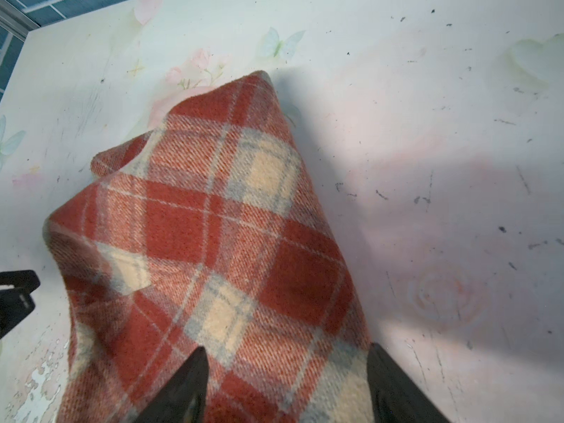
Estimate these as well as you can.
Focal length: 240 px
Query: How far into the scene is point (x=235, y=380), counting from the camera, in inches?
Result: The depth is 5.6 in.
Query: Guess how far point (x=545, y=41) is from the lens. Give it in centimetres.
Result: The depth is 15.9 cm.
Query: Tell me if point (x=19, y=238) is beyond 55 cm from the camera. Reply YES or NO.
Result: NO
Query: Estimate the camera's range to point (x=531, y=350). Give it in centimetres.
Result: Roughly 12.3 cm from the viewpoint.
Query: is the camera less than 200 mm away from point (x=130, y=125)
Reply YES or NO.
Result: NO
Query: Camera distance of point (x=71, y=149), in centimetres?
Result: It's roughly 31.3 cm from the lens.
